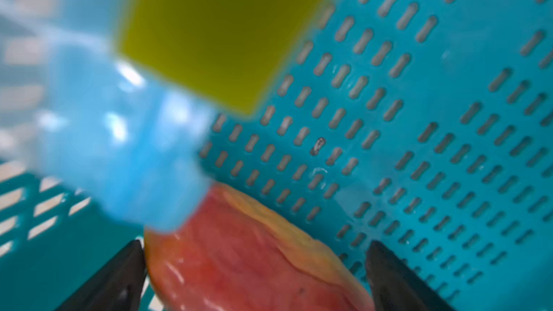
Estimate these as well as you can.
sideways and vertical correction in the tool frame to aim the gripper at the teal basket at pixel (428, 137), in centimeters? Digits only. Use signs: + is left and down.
[-7.3, -3.5]
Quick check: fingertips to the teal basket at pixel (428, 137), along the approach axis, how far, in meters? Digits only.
0.029
